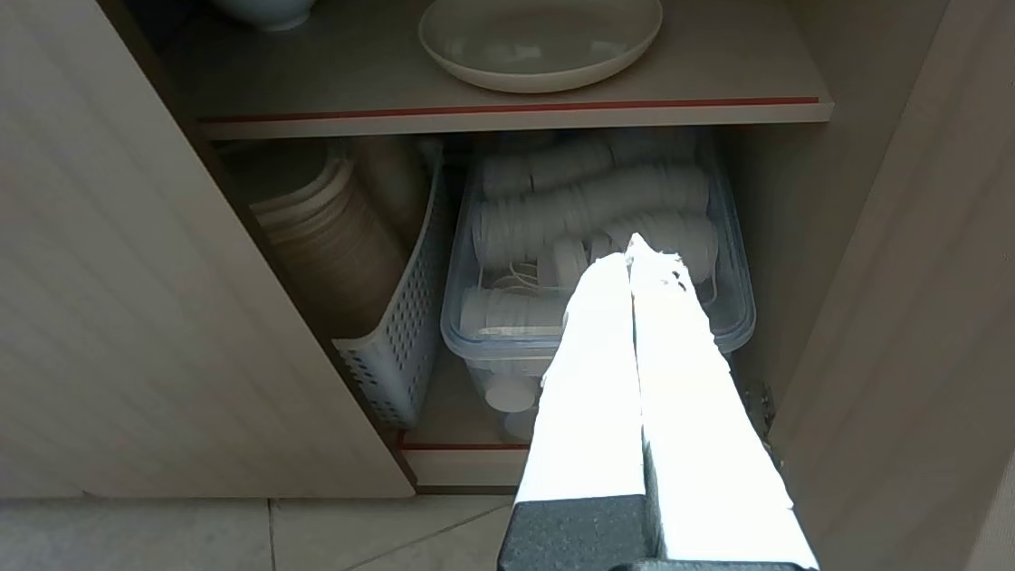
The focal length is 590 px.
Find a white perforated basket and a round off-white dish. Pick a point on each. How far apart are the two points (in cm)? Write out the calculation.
White perforated basket: pixel (387, 357), depth ≈ 62.3 cm
Round off-white dish: pixel (529, 32), depth ≈ 51.3 cm
Gap across the image ≈ 33.8 cm
Depth gap = 62.3 - 51.3 = 11.0 cm
Straight-line distance = sqrt(gap across the image^2 + depth gap^2) = sqrt(33.8^2 + 11.0^2) = 35.5 cm
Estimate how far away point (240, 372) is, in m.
0.495
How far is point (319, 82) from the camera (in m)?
0.476
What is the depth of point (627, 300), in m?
0.108
